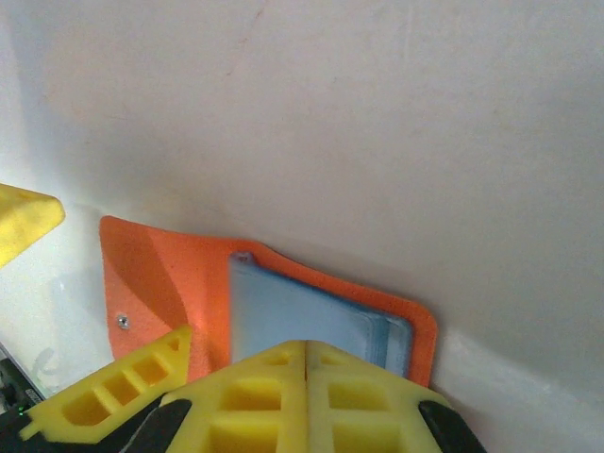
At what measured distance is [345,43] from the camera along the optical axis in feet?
0.333

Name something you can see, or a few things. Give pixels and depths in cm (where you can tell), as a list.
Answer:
- snap button [120, 320]
- grey pocket [302, 307]: 12.2 cm

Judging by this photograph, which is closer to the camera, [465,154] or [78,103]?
[465,154]

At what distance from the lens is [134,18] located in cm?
15.4

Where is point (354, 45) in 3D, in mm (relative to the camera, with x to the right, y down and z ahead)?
(15, -49, 100)

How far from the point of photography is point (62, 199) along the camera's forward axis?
9.42 inches

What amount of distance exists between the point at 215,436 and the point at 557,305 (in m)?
0.079

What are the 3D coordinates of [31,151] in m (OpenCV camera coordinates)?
(-0.185, -0.052, 0.253)

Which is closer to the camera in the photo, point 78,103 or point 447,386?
point 447,386

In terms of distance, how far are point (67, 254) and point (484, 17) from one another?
0.902 ft

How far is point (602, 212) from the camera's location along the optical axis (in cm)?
7.6

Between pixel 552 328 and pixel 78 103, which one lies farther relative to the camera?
pixel 78 103

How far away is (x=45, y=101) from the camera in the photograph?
22.2 cm

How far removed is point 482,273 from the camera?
0.093 meters

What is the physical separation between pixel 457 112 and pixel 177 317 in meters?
0.141

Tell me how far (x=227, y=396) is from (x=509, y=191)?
76 millimetres

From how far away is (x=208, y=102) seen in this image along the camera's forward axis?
13.9 centimetres

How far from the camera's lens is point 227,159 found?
0.140 meters
